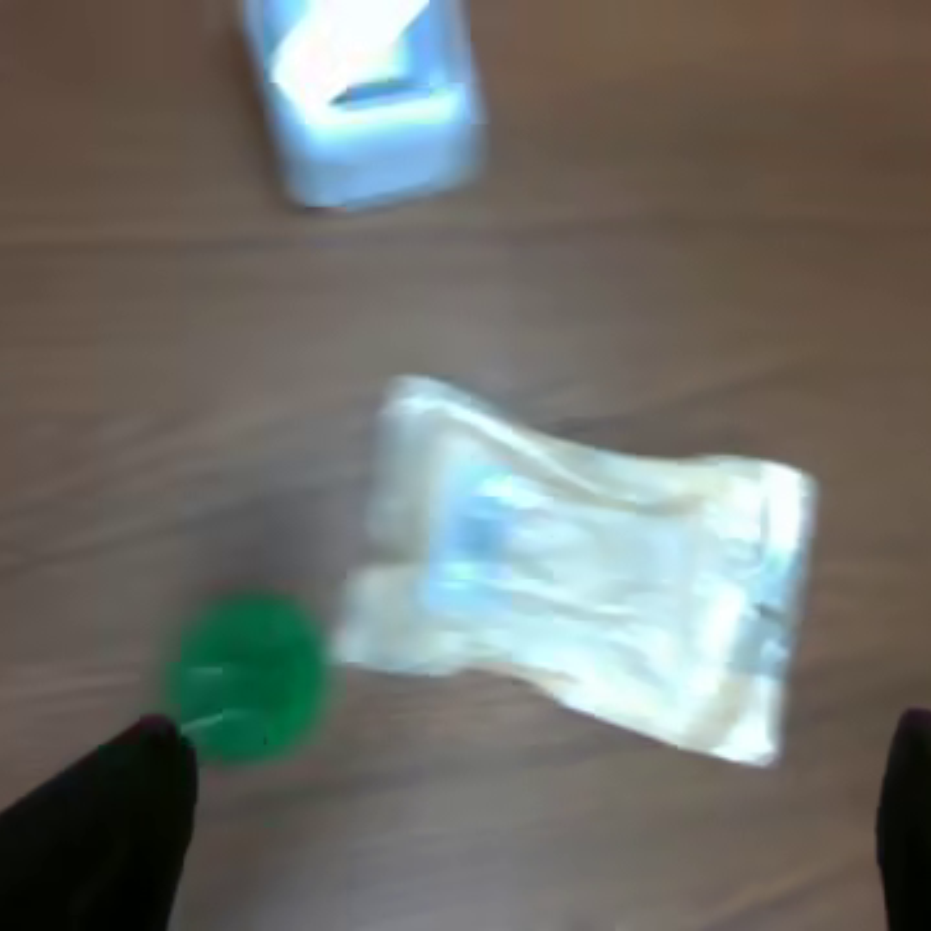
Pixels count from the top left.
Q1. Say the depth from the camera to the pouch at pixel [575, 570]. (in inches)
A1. 17.6 in

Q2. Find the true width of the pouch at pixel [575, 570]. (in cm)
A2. 13.6 cm

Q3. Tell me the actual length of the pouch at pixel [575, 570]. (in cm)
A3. 25.0 cm

